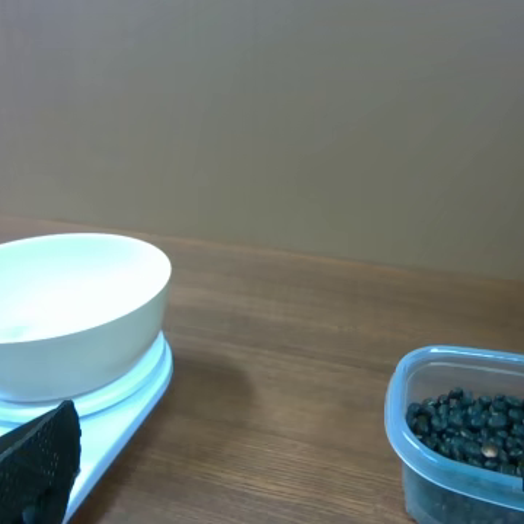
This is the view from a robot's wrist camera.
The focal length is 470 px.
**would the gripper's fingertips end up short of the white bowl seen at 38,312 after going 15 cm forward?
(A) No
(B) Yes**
(B) Yes

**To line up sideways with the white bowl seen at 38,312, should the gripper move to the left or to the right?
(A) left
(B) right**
(A) left

